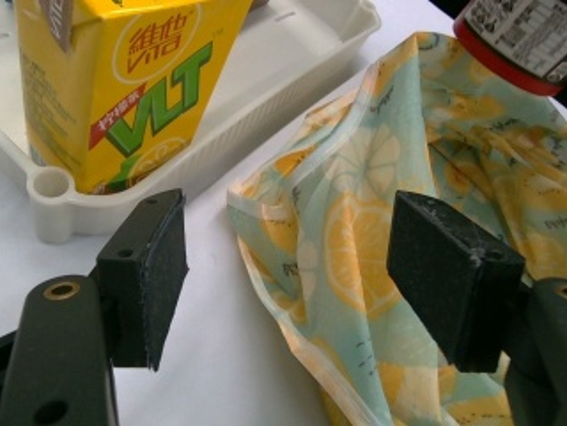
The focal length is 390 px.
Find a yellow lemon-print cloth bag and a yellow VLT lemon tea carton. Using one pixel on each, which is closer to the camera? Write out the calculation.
Yellow lemon-print cloth bag: pixel (438, 134), depth: about 29.8 cm
Yellow VLT lemon tea carton: pixel (123, 57), depth: about 11.3 cm
Depths: 11.3 < 29.8
Closer to the camera: yellow VLT lemon tea carton
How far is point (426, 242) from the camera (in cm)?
8.0
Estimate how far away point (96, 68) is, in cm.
10.9
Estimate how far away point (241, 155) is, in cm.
24.2
